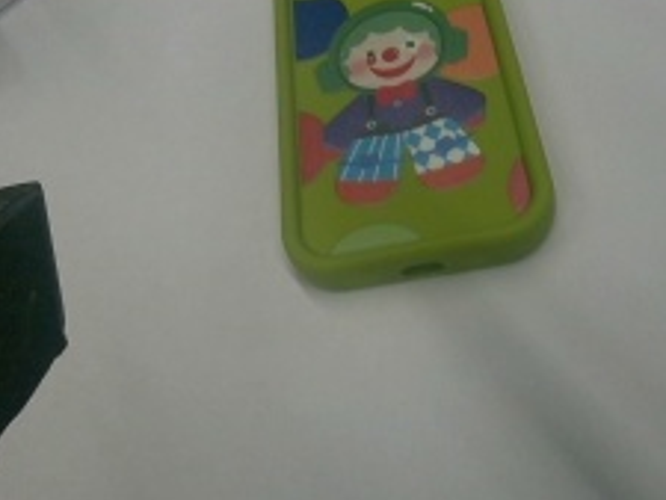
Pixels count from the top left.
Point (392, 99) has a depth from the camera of 19.6 cm.
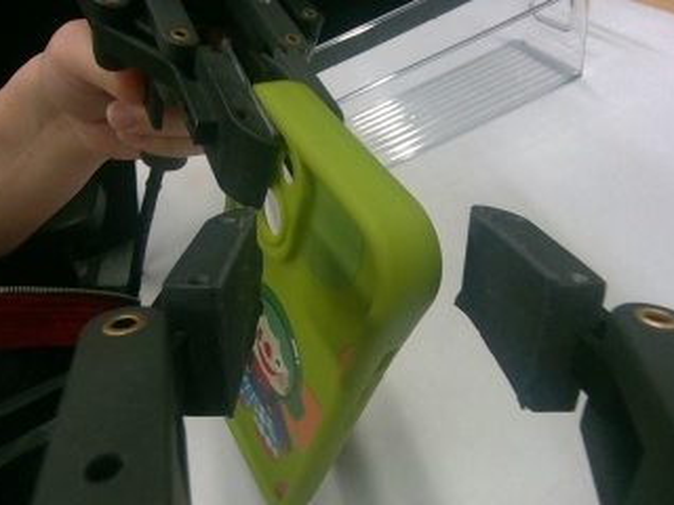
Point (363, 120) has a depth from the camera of 41.8 cm.
